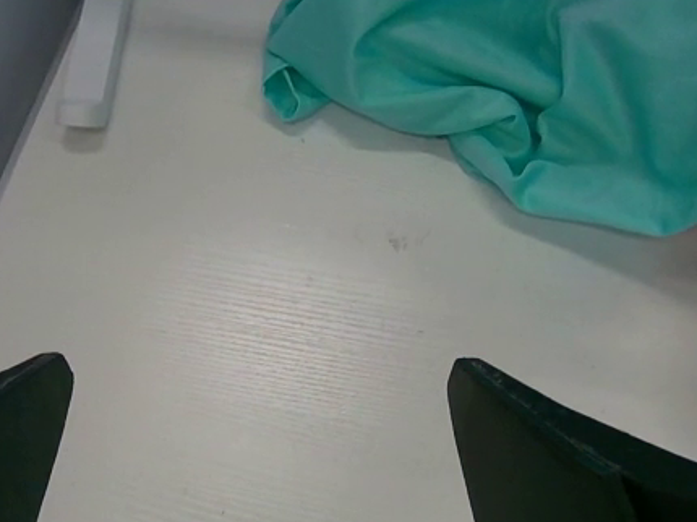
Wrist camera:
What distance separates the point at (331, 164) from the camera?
0.440m
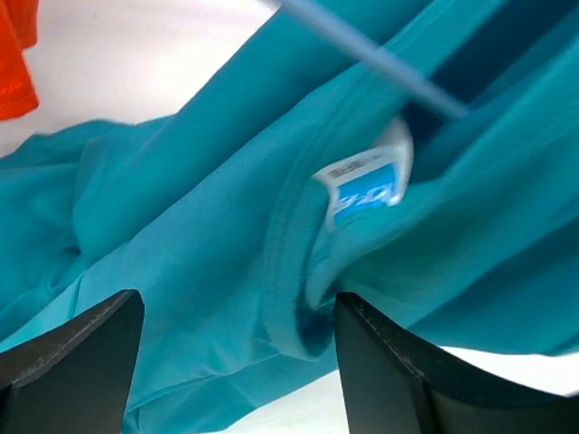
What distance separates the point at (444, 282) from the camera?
0.130m
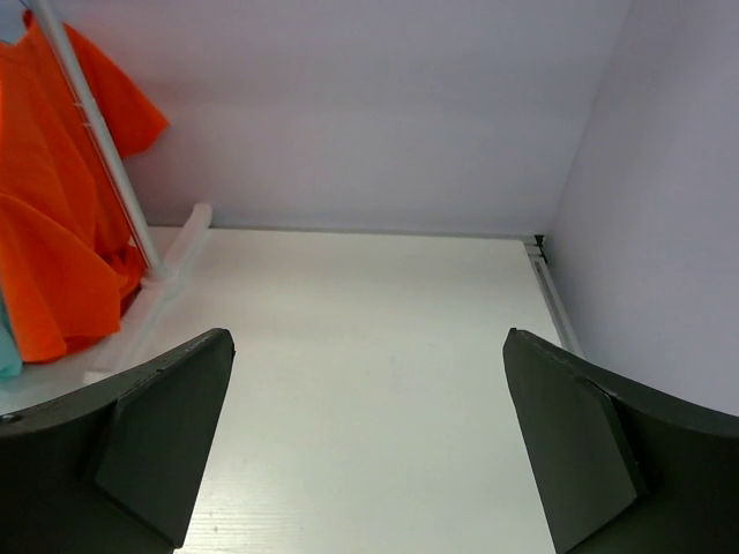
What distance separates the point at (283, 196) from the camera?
0.776m
